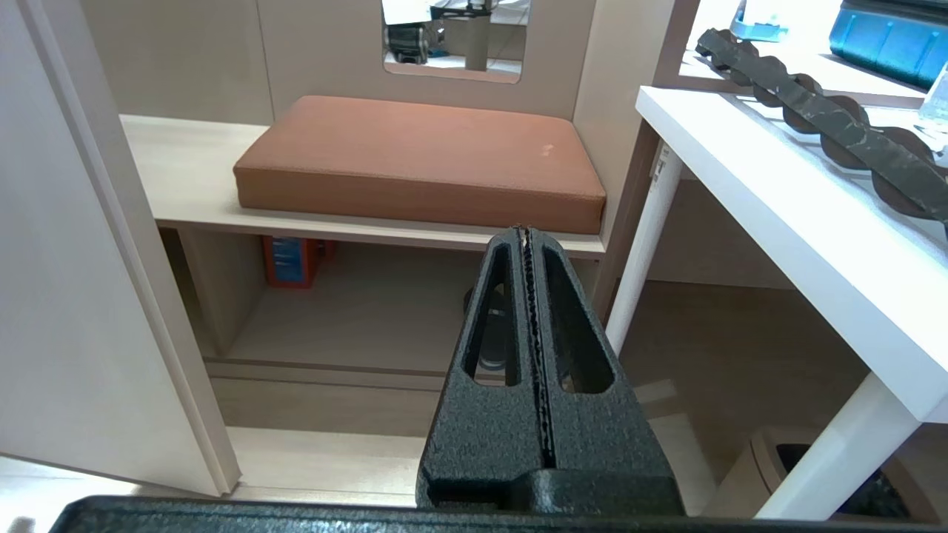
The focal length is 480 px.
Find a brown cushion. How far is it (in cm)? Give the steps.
Location: (364, 158)
Endpoints: (249, 149), (596, 175)
Apparent size = √((596 - 249)² + (175 - 149)²) = 348 px
Physical size ≈ 68.1 cm
Depth = focal length · physical size / apparent size = 480 · 68.1 / 348 = 93.9 cm
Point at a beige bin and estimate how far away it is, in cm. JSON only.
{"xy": [758, 472], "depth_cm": 75.5}
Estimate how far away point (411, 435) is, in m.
1.033
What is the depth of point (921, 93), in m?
0.751
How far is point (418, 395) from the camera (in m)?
1.117
